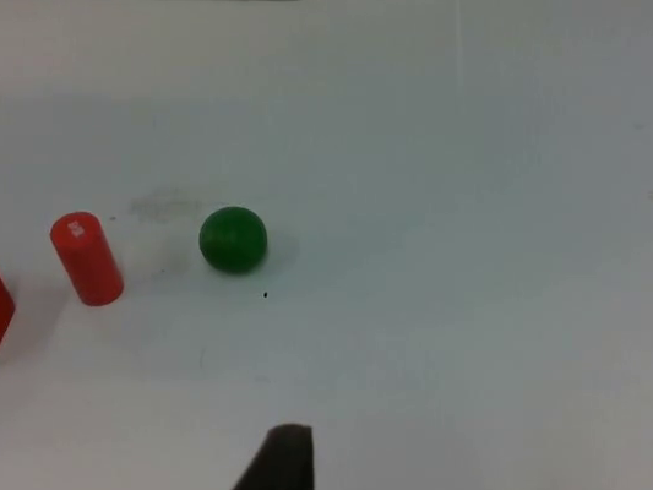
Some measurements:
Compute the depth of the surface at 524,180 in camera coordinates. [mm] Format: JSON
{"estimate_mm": 555}
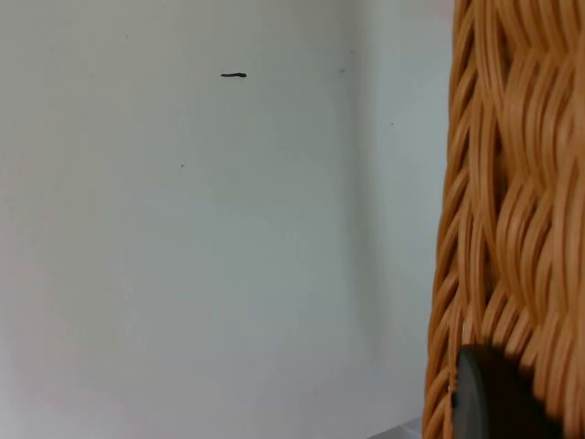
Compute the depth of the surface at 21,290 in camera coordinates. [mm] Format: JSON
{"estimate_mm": 277}
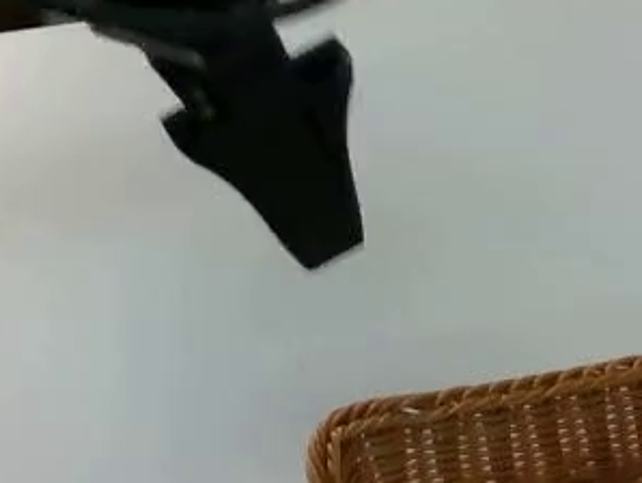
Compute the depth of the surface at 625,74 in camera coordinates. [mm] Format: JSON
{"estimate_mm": 894}
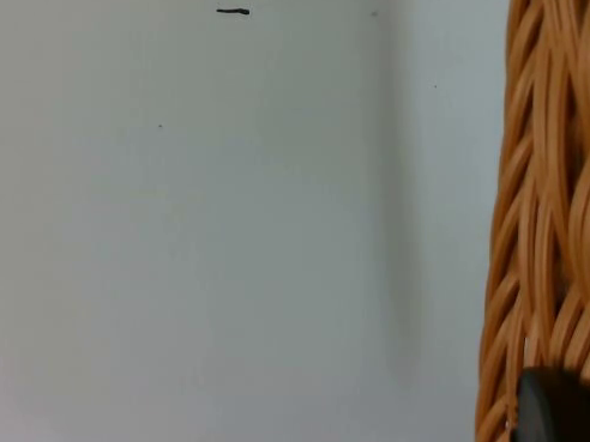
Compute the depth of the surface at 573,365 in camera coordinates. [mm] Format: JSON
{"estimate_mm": 110}
